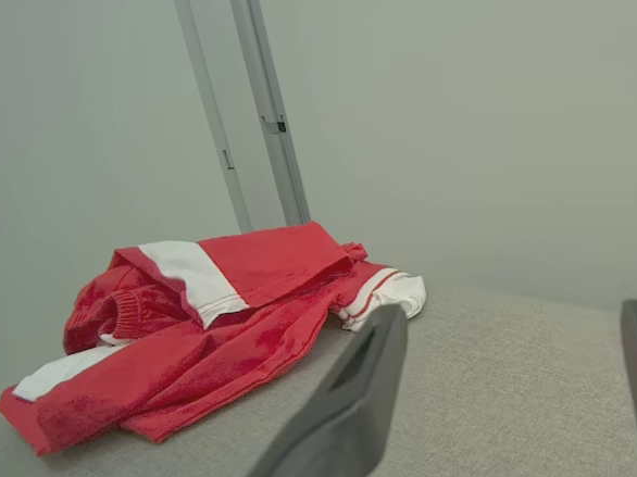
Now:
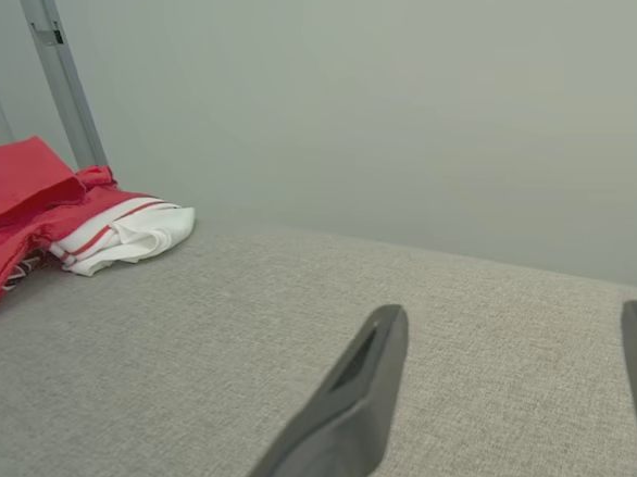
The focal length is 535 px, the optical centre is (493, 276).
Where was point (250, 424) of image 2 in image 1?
[536, 461]
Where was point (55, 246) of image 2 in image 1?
[343, 310]
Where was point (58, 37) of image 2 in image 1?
[281, 127]
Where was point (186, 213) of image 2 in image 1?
[418, 281]
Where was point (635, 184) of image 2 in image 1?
out of view
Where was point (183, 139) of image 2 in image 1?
[376, 209]
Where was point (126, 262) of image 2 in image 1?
hidden
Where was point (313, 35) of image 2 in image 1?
[496, 121]
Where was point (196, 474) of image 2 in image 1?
out of view
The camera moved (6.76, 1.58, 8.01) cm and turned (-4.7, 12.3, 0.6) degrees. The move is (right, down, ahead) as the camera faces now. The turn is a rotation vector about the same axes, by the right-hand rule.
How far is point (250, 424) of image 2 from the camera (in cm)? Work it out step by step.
Match in image 1: (536, 461)
Lens distortion: small
With the camera's turn undone = (536, 461) rotated by (4.7, -12.3, -0.6) degrees = (423, 414)
Disparity in x = 423 - 250 = 173 px
Pixels from centre = 423 - 493 = -70 px
Depth = (focal length · move right - pixels from centre · move ahead) / disparity = (535 · 6.76 - (-70) · 8.01) / 173 = (3616.6 - (-560.7)) / 173 = 4177.3 / 173 = 24.1 cm
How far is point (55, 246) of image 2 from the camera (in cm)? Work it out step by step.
Match in image 1: (343, 310)
Lens distortion: too large to triangulate
Depth by eye ≈ 35.9 cm
